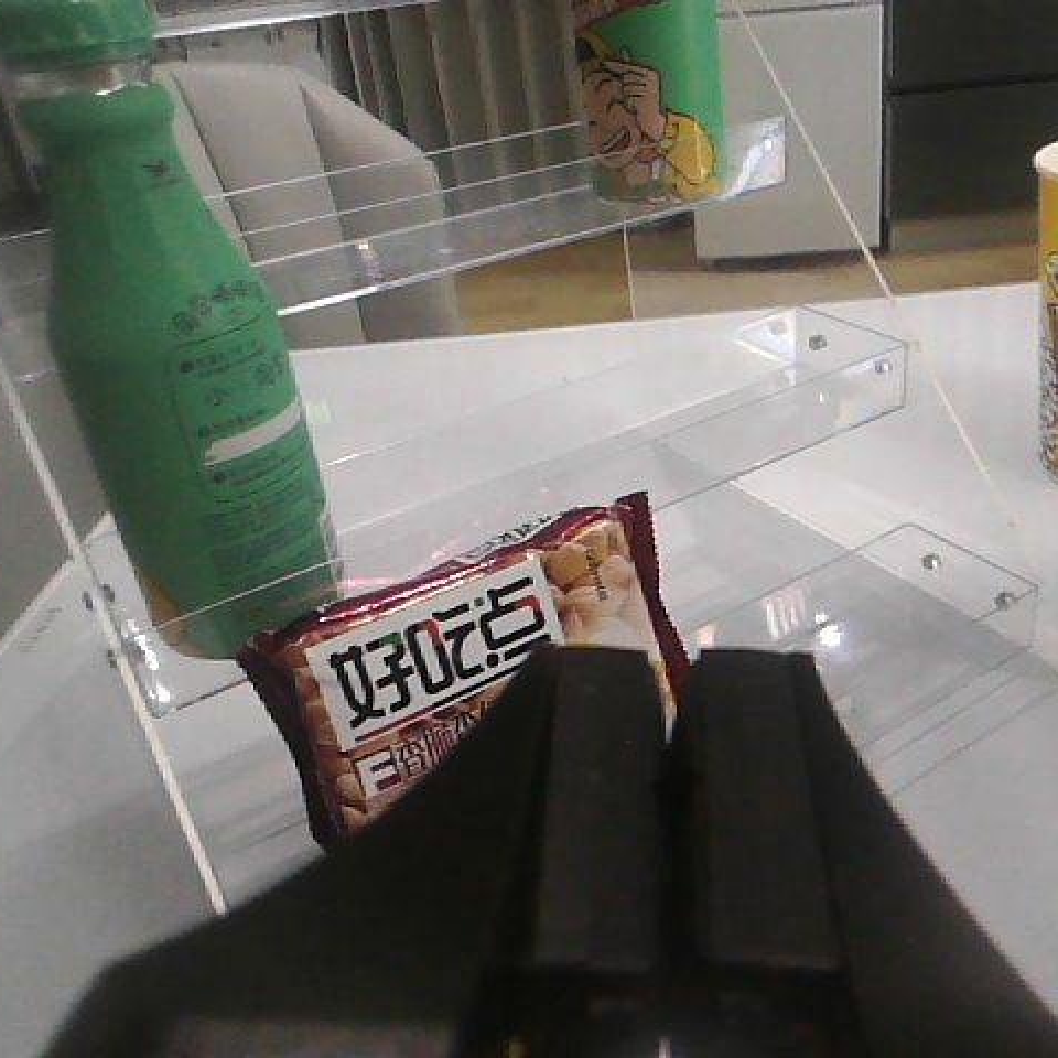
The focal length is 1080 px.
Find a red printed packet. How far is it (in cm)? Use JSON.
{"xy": [371, 684], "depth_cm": 33.3}
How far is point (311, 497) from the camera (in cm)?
36.6
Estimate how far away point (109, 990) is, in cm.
6.0
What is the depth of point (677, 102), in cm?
47.5
